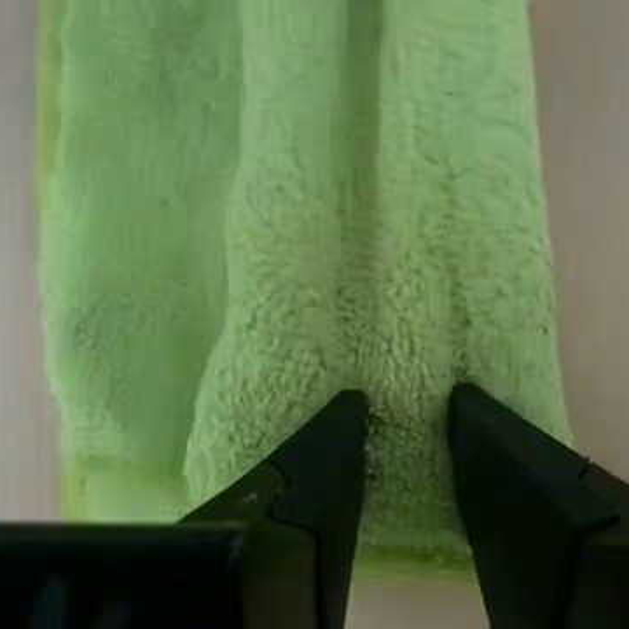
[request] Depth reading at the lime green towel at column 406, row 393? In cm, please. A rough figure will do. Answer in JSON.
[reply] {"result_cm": 10}
